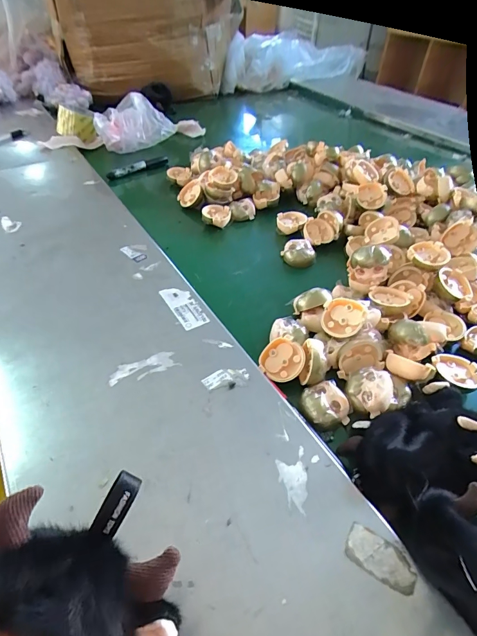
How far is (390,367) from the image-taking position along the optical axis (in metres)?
0.395

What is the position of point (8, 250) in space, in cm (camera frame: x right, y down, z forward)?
(-31.8, -9.3, 51.2)

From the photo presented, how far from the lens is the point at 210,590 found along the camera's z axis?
251 mm

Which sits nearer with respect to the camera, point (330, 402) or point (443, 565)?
point (443, 565)

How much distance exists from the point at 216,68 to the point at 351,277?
40.66 inches

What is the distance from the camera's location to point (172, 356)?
39.4 centimetres

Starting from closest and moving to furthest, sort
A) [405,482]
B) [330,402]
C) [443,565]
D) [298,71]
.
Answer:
[443,565]
[405,482]
[330,402]
[298,71]

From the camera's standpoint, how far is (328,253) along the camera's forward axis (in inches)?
23.98

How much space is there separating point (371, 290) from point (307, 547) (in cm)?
31.2

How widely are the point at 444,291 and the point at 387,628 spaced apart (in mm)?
371

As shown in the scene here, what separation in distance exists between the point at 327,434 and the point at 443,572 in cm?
13.6

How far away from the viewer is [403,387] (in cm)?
38.0

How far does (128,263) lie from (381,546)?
1.393 ft

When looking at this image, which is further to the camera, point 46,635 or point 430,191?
point 430,191

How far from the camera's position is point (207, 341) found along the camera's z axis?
41.1 centimetres

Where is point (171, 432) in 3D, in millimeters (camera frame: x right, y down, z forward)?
(-60, 103, 332)

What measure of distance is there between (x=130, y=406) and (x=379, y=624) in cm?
25.0

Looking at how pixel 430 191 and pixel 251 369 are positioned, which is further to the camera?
pixel 430 191

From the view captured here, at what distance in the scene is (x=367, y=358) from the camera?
0.403 meters

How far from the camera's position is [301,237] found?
22.82 inches

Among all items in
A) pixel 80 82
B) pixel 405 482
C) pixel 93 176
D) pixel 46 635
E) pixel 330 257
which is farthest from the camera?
pixel 80 82

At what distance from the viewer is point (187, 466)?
1.019 feet

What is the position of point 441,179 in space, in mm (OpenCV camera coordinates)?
(345, -235, 628)
